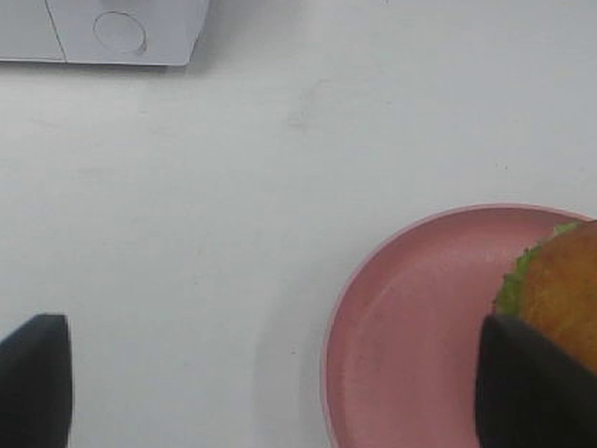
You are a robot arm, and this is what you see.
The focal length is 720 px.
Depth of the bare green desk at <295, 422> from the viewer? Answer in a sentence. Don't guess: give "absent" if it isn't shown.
absent
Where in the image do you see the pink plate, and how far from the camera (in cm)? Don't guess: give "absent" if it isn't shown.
<414, 363>, 38cm
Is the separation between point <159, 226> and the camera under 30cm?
No.
